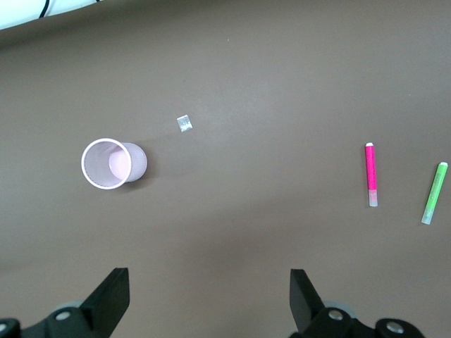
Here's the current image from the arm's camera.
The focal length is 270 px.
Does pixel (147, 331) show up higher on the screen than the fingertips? No.
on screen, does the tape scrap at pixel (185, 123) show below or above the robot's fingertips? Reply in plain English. The tape scrap at pixel (185, 123) appears above the robot's fingertips in the image.
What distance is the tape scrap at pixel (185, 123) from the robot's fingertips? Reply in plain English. Straight-line range from the fingertips to the tape scrap at pixel (185, 123): 438 mm.
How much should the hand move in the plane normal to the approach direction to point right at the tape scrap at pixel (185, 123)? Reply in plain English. The sideways and vertical offset from the gripper's axis to the tape scrap at pixel (185, 123) is 77 mm to the left and 127 mm up.
